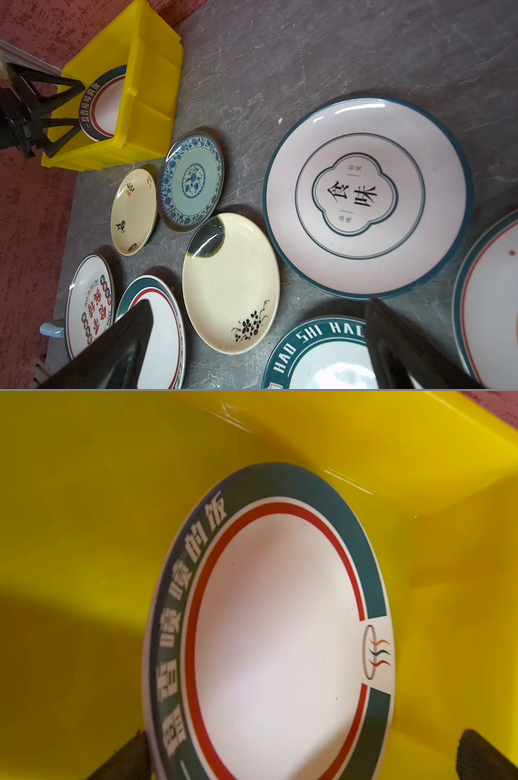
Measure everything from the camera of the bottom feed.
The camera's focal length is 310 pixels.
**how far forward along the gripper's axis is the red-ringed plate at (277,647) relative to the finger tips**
About 6.1cm, forward only.

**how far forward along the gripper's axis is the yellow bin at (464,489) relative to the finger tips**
About 14.6cm, forward only.

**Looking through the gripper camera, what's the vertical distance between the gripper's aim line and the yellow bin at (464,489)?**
4.1cm up.

